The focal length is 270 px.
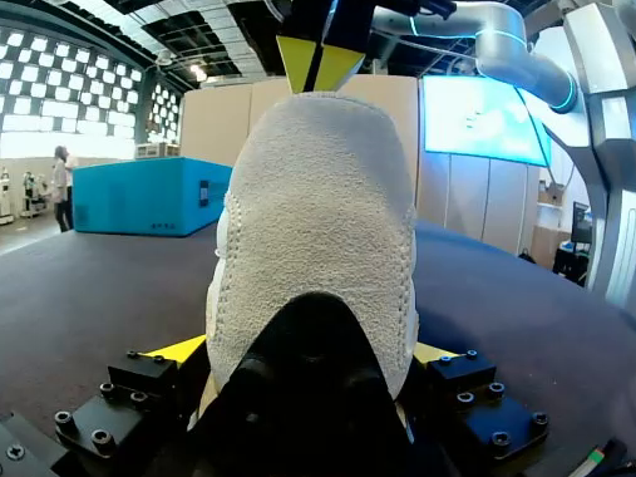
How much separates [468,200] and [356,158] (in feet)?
8.515

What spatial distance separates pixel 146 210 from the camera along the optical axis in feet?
1.337

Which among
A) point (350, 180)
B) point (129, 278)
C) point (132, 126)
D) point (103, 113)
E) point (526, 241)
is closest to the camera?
point (350, 180)

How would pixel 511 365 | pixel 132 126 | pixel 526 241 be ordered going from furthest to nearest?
pixel 132 126 → pixel 526 241 → pixel 511 365

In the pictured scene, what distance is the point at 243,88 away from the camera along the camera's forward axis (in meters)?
2.296

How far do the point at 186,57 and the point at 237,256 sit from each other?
6647 millimetres

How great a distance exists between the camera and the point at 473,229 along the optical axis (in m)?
2.286

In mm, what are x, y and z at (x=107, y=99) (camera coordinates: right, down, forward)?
(-4579, -3088, 3843)

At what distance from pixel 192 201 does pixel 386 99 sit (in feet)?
6.926

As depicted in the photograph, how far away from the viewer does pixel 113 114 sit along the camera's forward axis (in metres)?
4.171

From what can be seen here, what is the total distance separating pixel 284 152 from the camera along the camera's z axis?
0.284 ft

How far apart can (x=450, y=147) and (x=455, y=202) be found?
26.26 inches

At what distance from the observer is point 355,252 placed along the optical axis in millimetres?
81

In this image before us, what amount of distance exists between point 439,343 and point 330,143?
155mm

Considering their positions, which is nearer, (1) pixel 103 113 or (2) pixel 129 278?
(2) pixel 129 278

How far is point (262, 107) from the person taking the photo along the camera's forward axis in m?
2.321

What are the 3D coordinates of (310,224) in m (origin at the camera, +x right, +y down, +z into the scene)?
(-0.002, -0.004, 0.082)

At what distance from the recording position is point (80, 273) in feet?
0.711

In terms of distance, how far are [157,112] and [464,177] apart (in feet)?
21.709

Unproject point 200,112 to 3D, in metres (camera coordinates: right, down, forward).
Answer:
(-1.229, -1.340, 2.379)

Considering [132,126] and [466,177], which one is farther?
[132,126]

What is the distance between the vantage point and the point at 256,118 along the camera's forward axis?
7.735 ft

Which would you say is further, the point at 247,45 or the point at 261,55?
the point at 261,55
